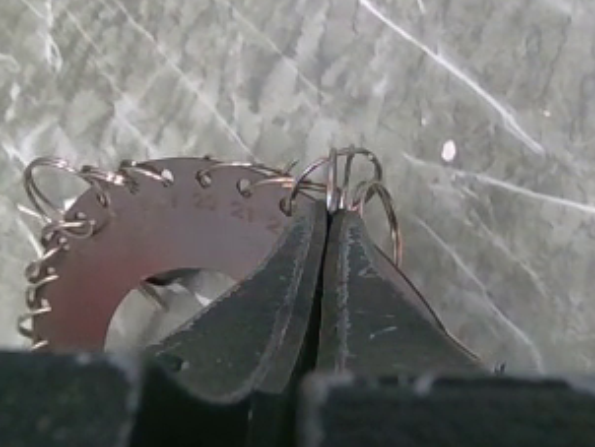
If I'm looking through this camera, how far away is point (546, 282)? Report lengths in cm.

24.7

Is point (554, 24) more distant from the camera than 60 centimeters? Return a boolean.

False

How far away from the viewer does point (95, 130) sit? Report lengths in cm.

31.1

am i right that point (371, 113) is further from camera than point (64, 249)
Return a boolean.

True

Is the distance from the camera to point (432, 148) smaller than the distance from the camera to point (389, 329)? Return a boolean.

False

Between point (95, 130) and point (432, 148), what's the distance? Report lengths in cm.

13.4

